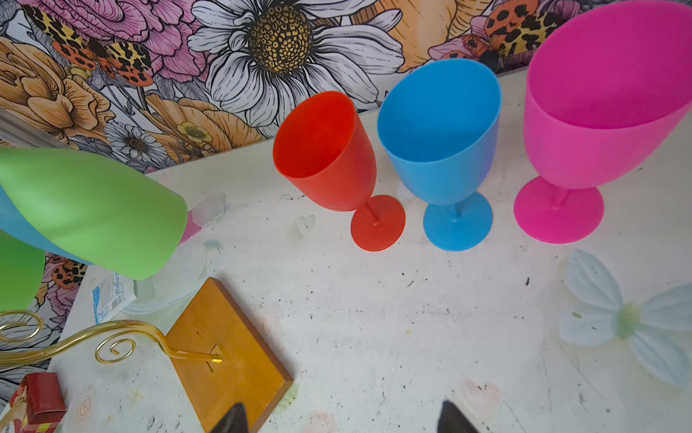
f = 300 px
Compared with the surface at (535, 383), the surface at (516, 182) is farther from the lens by 3 inches.
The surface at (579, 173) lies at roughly 8 inches from the camera.
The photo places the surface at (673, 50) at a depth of 7 inches.
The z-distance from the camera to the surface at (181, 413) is 16 inches.
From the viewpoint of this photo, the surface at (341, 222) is 16 inches away.
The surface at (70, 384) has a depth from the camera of 21 inches.
